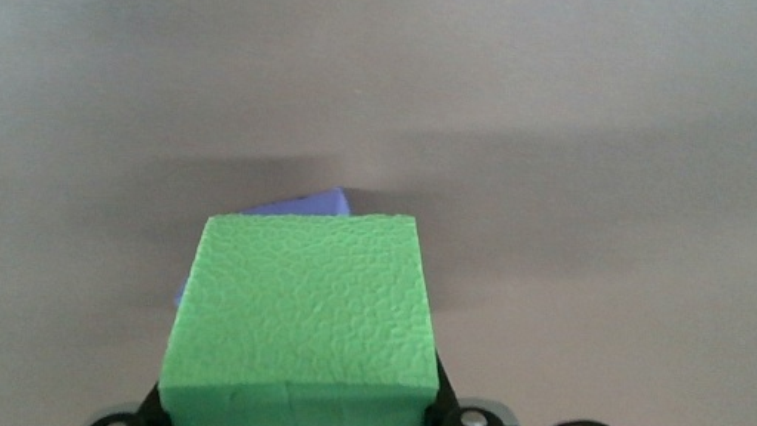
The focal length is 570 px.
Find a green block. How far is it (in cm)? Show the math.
Pixel: (299, 380)
Opposite edges: (164, 360), (435, 360)
Size in the image = 435 - 164 = 271 px
Physical size: about 5.7 cm
Depth = focal length * physical size / size in the image = 570 * 5.7 / 271 = 12.0 cm
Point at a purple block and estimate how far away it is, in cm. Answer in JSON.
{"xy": [328, 203], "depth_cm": 24.7}
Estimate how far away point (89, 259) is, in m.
0.277
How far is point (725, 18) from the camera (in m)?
0.217
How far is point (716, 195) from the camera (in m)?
0.246
